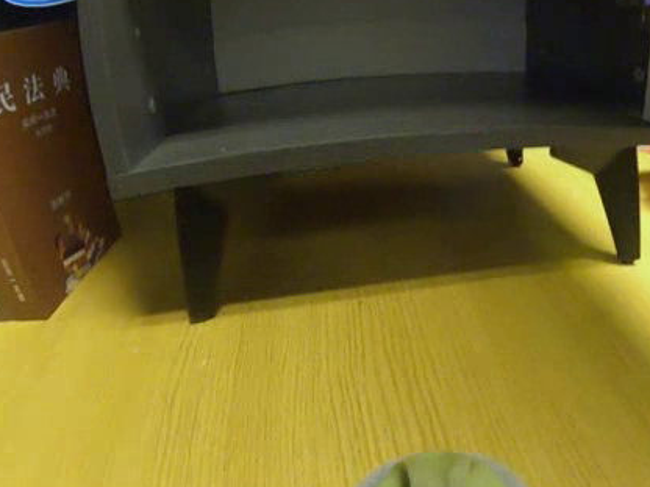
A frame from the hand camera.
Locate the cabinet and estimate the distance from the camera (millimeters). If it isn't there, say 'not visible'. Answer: (316, 142), 277mm
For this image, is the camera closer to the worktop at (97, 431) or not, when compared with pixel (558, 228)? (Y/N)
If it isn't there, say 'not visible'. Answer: Y.
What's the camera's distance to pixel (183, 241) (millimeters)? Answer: Approx. 340mm.
